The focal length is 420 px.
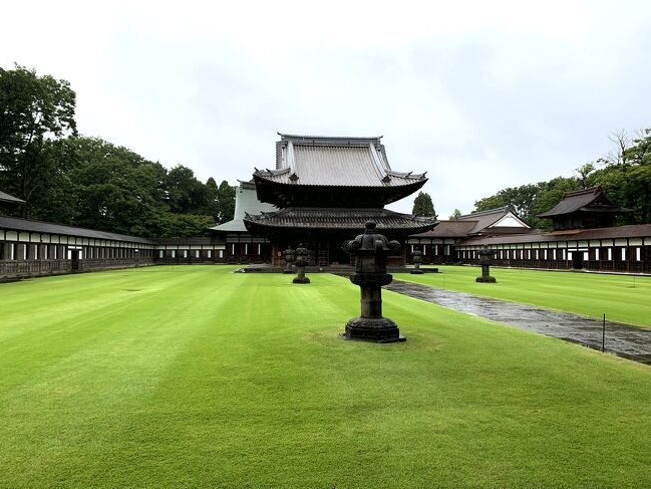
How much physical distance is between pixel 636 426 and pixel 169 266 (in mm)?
53637

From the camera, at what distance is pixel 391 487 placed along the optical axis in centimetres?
336

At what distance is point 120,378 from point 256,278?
2177 centimetres

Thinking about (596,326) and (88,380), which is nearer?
(88,380)

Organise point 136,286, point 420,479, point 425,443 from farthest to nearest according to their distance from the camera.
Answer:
1. point 136,286
2. point 425,443
3. point 420,479

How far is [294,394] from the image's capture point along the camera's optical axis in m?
5.40

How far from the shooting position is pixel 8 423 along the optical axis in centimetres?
448

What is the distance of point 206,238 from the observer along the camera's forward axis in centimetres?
6276

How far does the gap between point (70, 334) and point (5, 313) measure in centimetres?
484

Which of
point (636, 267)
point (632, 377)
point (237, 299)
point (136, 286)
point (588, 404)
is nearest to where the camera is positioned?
point (588, 404)

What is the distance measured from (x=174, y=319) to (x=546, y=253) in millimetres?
46699

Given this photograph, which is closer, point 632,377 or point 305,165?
point 632,377

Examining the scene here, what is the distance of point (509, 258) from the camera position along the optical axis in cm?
5353

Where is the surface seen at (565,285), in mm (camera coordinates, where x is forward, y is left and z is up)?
(23237, -13329, -2287)

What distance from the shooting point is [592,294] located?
1812cm

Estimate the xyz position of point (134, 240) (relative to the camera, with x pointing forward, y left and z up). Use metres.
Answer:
(53.12, 24.27, 0.51)

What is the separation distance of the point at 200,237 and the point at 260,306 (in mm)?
53635

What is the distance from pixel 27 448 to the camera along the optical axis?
12.9 ft

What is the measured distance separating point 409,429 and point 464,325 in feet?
21.3

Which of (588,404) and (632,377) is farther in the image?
(632,377)

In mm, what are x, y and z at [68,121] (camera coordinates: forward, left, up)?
(43807, 26973, 12852)

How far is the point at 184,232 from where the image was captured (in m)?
66.7

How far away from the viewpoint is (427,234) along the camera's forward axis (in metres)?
62.9
